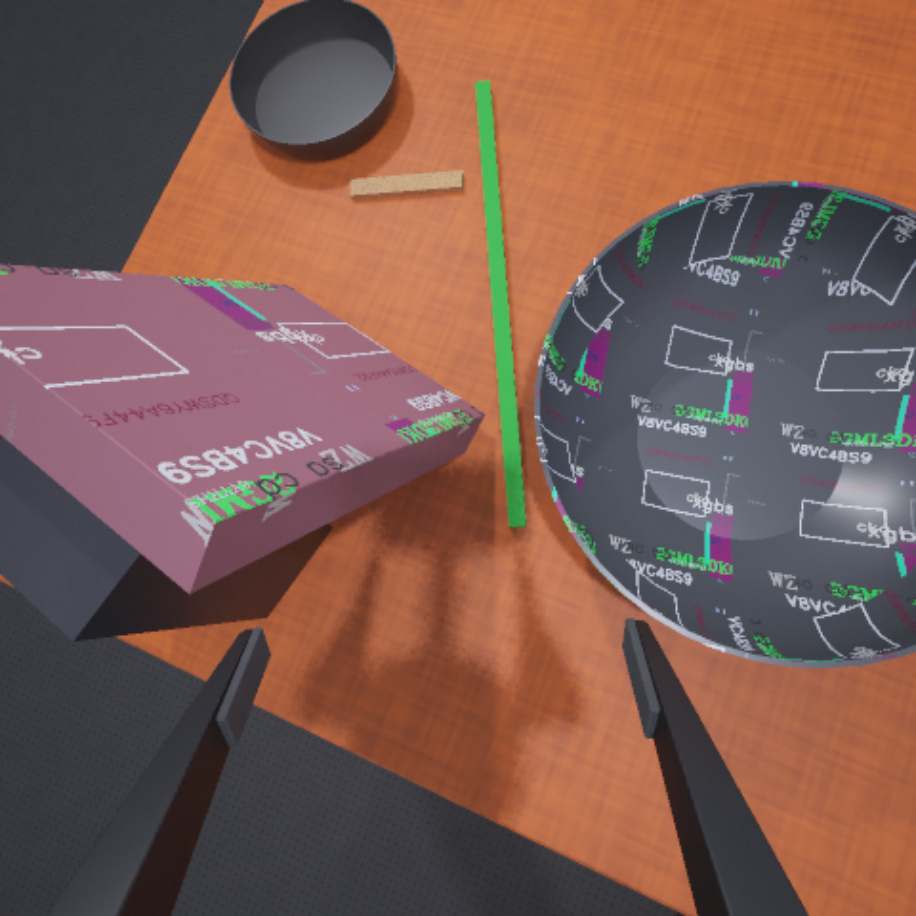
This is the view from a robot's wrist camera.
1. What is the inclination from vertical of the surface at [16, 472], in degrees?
90°
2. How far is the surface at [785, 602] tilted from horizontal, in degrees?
43°
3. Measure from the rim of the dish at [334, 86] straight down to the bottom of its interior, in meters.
0.022 m
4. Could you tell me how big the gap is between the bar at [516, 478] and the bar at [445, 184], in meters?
0.013 m
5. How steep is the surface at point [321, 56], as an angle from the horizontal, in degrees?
0°
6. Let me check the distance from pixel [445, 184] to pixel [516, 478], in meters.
0.199 m
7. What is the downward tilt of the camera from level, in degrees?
75°
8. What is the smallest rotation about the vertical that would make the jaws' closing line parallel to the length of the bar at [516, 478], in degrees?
88°
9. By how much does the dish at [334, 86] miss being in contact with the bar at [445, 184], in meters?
0.019 m
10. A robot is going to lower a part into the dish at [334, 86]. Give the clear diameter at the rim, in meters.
0.111 m
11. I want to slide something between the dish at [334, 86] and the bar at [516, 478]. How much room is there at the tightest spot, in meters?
0.051 m
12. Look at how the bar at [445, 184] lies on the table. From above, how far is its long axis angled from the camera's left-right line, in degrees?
0°
